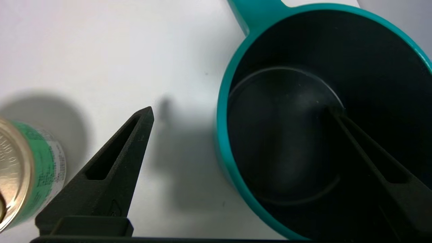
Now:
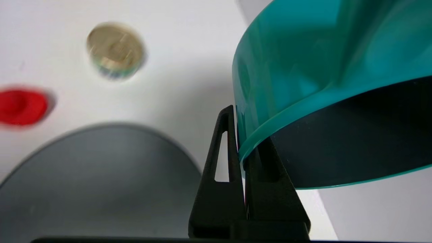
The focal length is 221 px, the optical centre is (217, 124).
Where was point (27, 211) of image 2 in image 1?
out of view
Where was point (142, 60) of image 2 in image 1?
hidden
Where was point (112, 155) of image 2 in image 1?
out of view
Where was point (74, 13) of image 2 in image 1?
out of view
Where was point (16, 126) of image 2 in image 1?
out of view
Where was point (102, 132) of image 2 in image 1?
out of view
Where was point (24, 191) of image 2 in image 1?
out of view
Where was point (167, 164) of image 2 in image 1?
out of view
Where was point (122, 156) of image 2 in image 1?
out of view
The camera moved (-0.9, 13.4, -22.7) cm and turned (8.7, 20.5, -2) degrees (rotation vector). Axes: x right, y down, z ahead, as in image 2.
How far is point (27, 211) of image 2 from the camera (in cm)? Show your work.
Match in image 1: out of view, so can't triangulate
Depth: about 21.5 cm
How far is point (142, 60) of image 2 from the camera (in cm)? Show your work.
Match in image 1: hidden, so can't triangulate
Depth: about 34.2 cm
